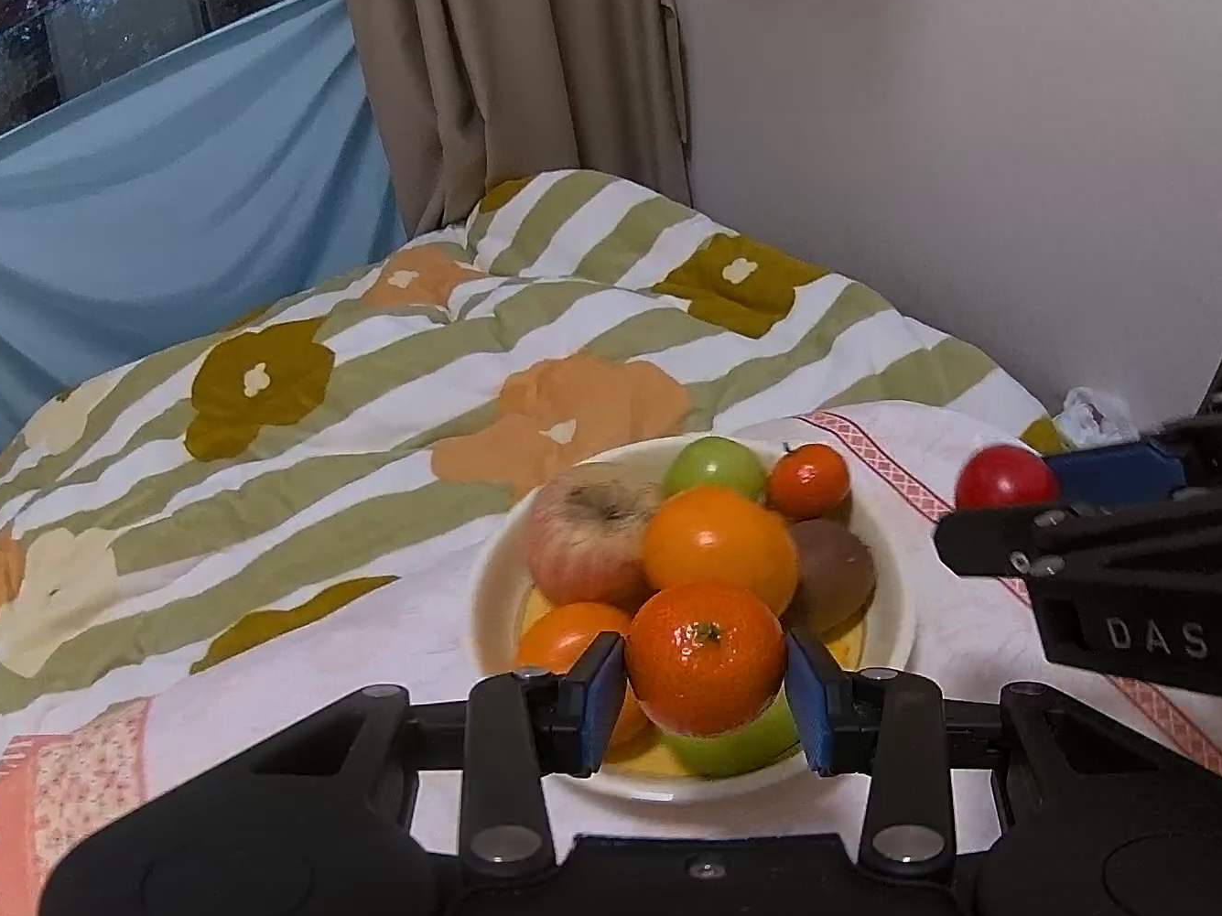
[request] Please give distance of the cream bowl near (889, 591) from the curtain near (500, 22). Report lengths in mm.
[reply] About 1167 mm
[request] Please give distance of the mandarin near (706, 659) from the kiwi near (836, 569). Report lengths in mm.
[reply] About 165 mm
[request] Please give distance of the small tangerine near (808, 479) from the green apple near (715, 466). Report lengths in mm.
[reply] About 44 mm
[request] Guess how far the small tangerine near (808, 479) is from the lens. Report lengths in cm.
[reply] About 30.9 cm
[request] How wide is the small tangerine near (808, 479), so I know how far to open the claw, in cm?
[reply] About 3.8 cm
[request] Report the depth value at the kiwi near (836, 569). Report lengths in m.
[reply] About 0.289 m
